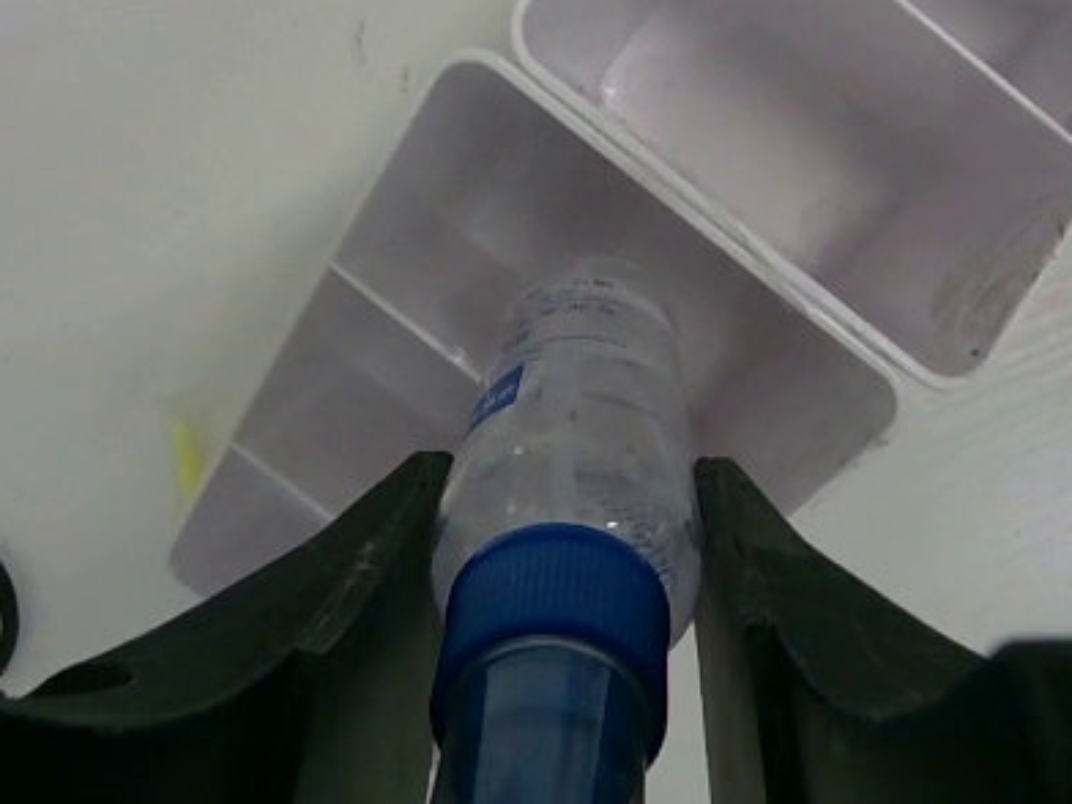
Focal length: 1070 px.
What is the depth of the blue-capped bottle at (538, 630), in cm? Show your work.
Physical span ~ 2.3 cm
Opposite edges: (446, 625), (675, 639)
Apparent span = sqrt((675 - 446)**2 + (639 - 625)**2) = 229 px
Distance from the camera = focal length * physical span / apparent span = 1070 * 2.3 / 229 = 10.7 cm
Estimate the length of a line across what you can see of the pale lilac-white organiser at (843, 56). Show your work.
Physical span ~ 9.7 cm
Opposite edges: (456, 59), (971, 370)
Apparent span = sqrt((971 - 456)**2 + (370 - 59)**2) = 602 px
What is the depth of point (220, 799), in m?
0.061
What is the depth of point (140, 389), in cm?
31.8
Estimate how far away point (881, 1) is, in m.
0.184
